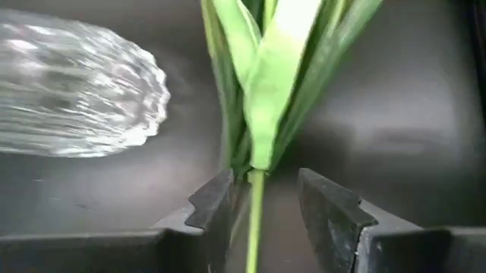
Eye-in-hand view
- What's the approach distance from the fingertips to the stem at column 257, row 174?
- 2.3 cm
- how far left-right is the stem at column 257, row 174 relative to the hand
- left: 0.5 cm
